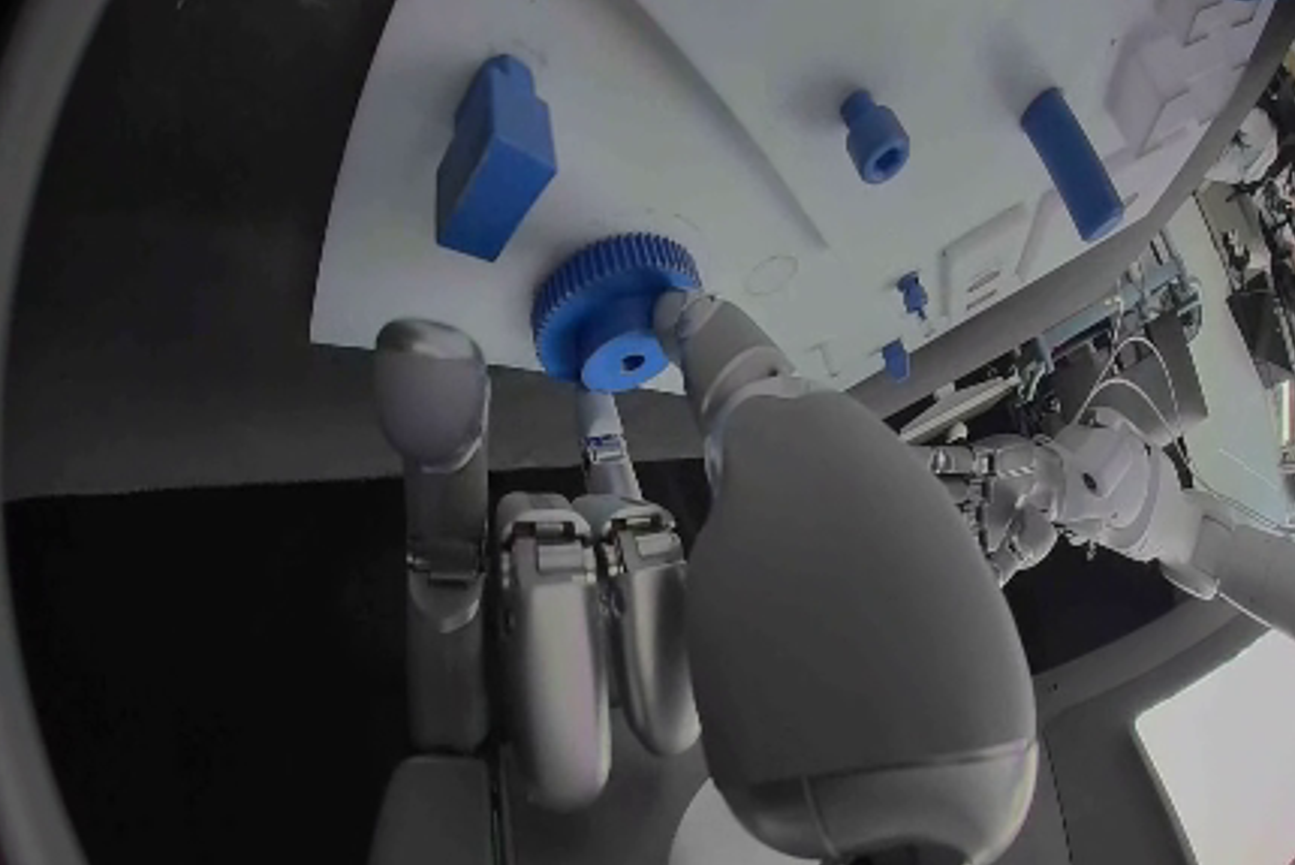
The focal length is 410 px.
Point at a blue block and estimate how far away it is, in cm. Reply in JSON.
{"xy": [492, 155], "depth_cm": 4.7}
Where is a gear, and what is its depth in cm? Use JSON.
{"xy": [612, 314], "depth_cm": 11.3}
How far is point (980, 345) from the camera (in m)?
0.450
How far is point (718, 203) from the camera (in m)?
0.109
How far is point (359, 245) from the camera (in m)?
0.071
